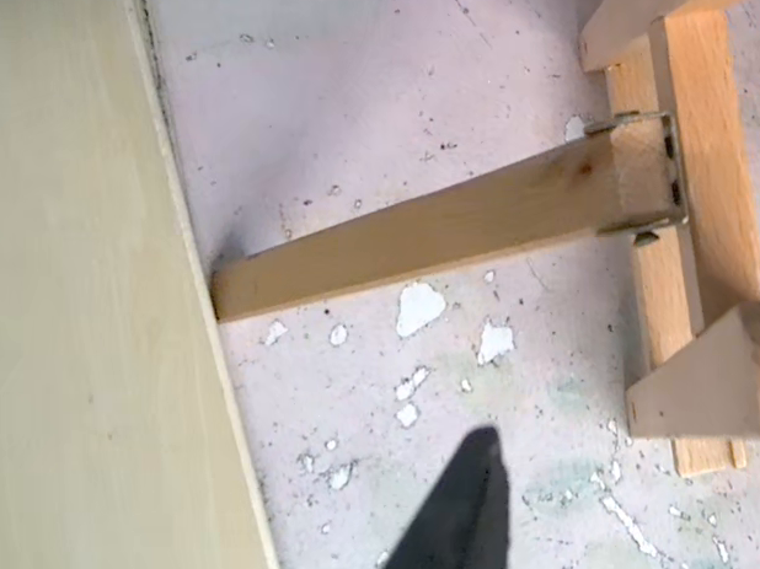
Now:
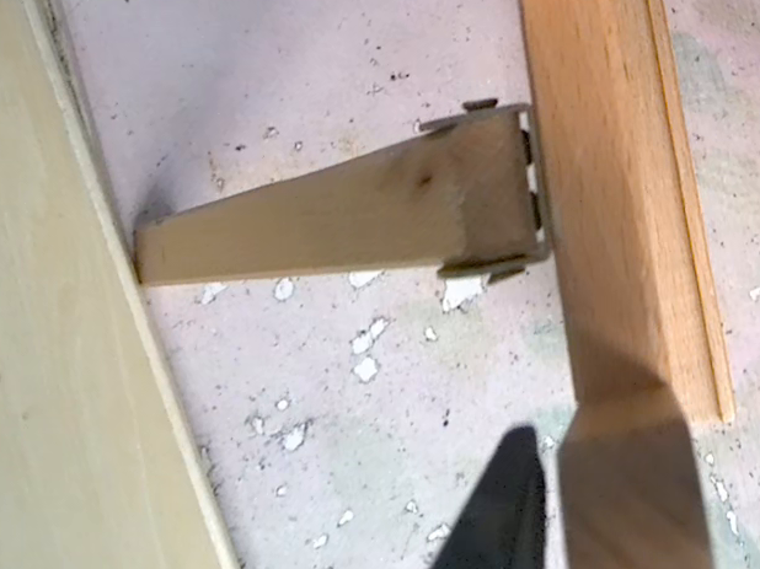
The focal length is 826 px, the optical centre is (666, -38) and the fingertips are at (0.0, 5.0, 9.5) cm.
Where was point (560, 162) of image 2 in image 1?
[694, 154]
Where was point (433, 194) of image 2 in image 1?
[593, 179]
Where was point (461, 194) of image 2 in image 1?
[620, 176]
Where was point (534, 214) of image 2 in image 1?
[673, 194]
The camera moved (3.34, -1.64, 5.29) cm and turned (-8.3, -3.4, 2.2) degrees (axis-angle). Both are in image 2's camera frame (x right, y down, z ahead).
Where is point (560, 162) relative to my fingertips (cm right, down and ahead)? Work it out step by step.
Same point in image 1: (694, 154)
Lens distortion: small
With the camera's turn undone = (694, 154) rotated by (8.3, 3.4, -2.2) degrees = (747, 30)
Shift in x = 747 - 560 = 187 px
Pixels from centre = 747 - 666 = 81 px
Depth = (focal length · move right - pixels from centre · move ahead) / shift = (826 · 3.34 - 81 · 5.29) / 187 = (2758.84 - 428.49) / 187 = 2330.35 / 187 = 12.5 cm
Right of the camera ≈ -1.6 cm
Down from the camera ≈ 2.8 cm
From the fingertips = (right, down, depth) - fingertips = (-1.6, 2.8, 12.5) - (0.0, 5.0, 9.5) = (-1.6, -2.2, 3.0) cm
Between the fingers? no
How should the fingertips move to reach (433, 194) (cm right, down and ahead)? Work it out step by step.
Same point in image 1: (593, 179)
Lens distortion: small
With the camera's turn undone = (593, 179) rotated by (8.3, 3.4, -2.2) degrees = (649, 56)
Shift in x = 649 - 433 = 216 px
Pixels from centre = 649 - 666 = -17 px
Depth = (focal length · move right - pixels from centre · move ahead) / shift = (826 · 3.34 - (-17) · 5.29) / 216 = (2758.84 - (-89.93)) / 216 = 2848.77 / 216 = 13.2 cm
Right of the camera ≈ -3.7 cm
Down from the camera ≈ 3.4 cm
From the fingertips = (right, down, depth) - fingertips = (-3.7, 3.4, 13.2) - (0.0, 5.0, 9.5) = (-3.7, -1.6, 3.7) cm
Between the fingers? no
